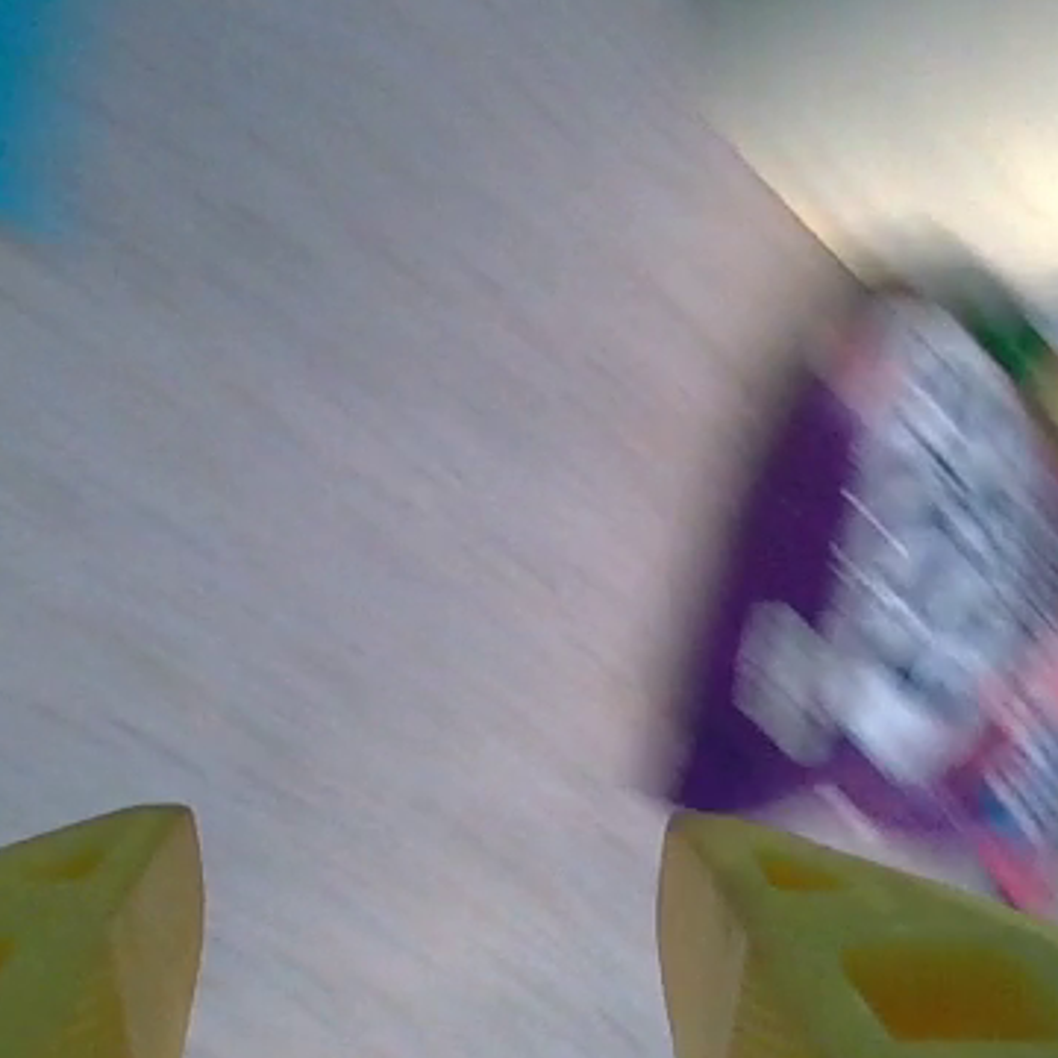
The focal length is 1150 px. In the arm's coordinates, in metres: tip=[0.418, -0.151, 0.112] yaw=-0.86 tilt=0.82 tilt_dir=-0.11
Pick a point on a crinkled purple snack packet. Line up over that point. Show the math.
Crinkled purple snack packet: pixel (915, 662)
Where the gripper would land: (30, 708)
Offset right in the image: about 0.164 m
Offset up in the image: about -0.001 m
Image right, in the arm's axes = (cos(yaw), sin(yaw)) = (cos(-0.86), sin(-0.86)) = (0.652, -0.758)
Image up, in the arm's axes = (-sin(yaw), cos(yaw)) = (0.758, 0.652)
Move = offset right * image right + offset up * image up = 0.164 * (0.652, -0.758) + (-0.001) * (0.758, 0.652) = (0.106, -0.125) m
Target = tip + move = (0.418, -0.151) + (0.106, -0.125) = (0.524, -0.276) m
Length of the move = sqrt(0.106^2 + (-0.125)^2) = 0.164 m
Lined up before the move (within 0.02 m)? 0.164 >= 0.02, so no
